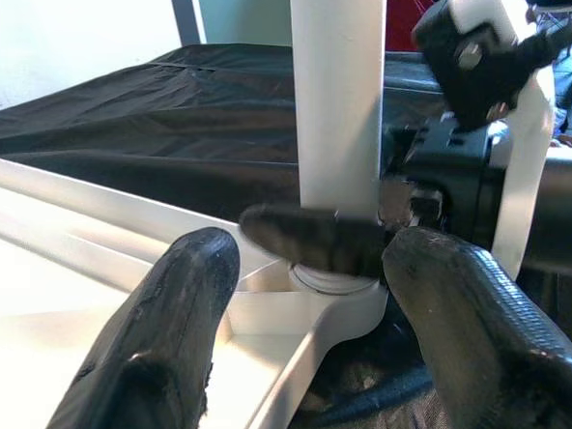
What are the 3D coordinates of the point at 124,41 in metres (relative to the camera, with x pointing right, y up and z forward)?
(-0.303, 0.325, 0.736)

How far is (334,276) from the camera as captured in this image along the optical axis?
173 millimetres

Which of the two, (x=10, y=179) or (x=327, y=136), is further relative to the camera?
(x=10, y=179)

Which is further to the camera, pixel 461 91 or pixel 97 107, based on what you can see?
pixel 97 107

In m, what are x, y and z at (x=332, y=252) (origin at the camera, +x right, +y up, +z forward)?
(0.020, -0.016, 0.165)

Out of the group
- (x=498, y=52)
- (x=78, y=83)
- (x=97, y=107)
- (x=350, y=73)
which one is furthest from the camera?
(x=78, y=83)

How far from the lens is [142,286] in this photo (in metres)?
0.071

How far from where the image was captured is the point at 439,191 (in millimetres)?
144

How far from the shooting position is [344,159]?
15.8 cm

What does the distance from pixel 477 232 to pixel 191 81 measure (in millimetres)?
528

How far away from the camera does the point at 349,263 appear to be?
165 millimetres

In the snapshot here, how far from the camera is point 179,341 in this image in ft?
0.205

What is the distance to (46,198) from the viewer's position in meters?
0.294

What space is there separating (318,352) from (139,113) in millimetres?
375

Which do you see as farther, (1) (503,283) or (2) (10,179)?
(2) (10,179)

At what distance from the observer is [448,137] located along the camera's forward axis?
15.0 cm

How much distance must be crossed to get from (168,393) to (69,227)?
244mm

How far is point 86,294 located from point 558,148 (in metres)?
0.229

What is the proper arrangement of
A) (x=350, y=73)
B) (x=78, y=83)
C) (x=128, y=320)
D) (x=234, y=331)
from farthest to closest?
(x=78, y=83), (x=234, y=331), (x=350, y=73), (x=128, y=320)

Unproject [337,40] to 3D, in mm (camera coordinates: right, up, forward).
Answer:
(18, 61, 139)

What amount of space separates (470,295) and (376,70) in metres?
0.104

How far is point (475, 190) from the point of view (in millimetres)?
136
